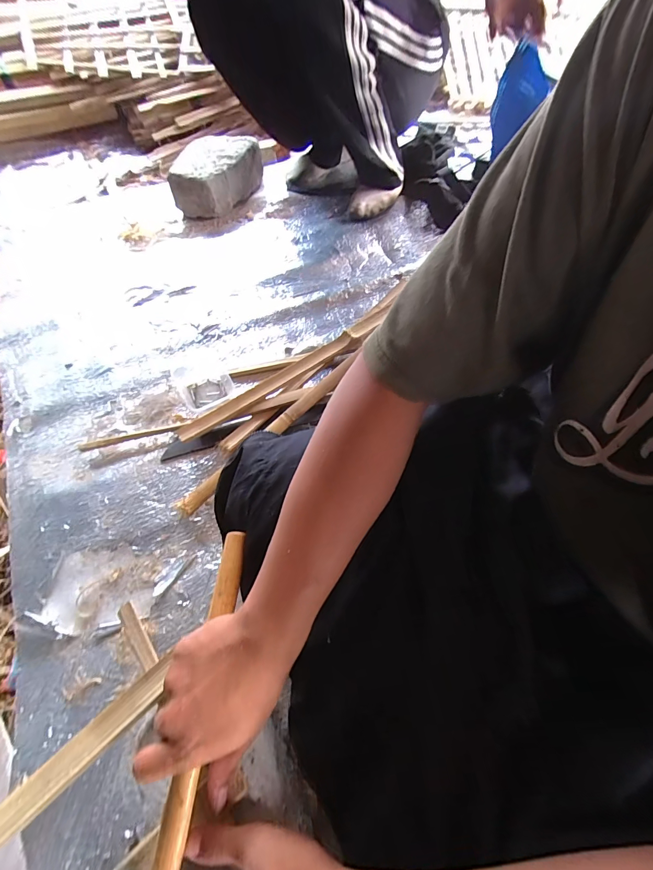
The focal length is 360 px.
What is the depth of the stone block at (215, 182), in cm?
87.5
